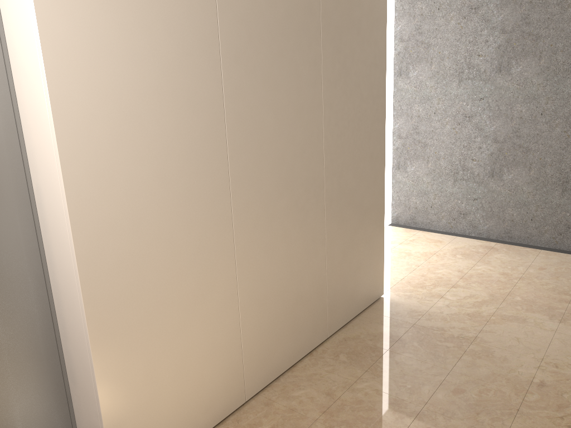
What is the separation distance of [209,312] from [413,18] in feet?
13.0

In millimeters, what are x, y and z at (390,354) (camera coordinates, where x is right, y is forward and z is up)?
(644, 3048, -868)

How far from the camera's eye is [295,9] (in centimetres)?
254

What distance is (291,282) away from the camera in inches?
112

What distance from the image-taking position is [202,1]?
2.05 metres

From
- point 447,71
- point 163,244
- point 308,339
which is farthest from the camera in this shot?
point 447,71

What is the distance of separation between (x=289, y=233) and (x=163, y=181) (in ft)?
3.07

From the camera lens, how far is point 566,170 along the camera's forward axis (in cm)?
448

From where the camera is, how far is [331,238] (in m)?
3.12

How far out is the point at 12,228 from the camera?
177 cm

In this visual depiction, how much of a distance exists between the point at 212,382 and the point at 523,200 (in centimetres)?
367

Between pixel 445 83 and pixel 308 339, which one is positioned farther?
pixel 445 83

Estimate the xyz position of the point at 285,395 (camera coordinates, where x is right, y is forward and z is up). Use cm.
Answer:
(0, 270, -99)

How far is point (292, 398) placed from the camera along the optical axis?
2673 mm

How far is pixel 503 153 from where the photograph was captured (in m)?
4.77

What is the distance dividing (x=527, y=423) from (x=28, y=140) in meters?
2.54

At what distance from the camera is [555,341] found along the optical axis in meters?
3.12

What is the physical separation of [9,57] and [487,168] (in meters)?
4.35

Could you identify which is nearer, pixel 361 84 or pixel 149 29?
pixel 149 29

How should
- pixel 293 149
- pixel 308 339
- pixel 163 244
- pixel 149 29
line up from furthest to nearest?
pixel 308 339
pixel 293 149
pixel 163 244
pixel 149 29

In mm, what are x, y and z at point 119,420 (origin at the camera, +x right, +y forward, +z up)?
(-672, 1997, -834)

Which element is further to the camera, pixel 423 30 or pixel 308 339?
pixel 423 30

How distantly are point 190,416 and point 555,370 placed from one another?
2046 millimetres
